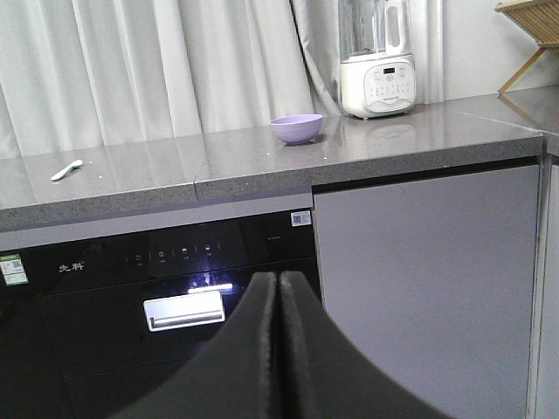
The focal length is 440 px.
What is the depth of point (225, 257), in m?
0.913
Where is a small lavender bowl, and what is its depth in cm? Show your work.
Pixel: (295, 128)
Opposite edges: (272, 129), (320, 129)
Span in the image = 320 − 272 = 48 px
Physical span ≈ 11.5 cm
Depth = focal length × physical span / span in the image = 440 × 11.5 / 48 = 105.4 cm
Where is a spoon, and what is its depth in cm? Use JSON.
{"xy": [76, 163], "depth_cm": 113.4}
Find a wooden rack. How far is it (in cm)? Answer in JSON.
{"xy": [536, 17], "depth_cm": 122.6}
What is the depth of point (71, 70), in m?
1.389
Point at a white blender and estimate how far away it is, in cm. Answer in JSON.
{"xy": [377, 70], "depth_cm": 122.1}
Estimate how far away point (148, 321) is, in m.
0.949
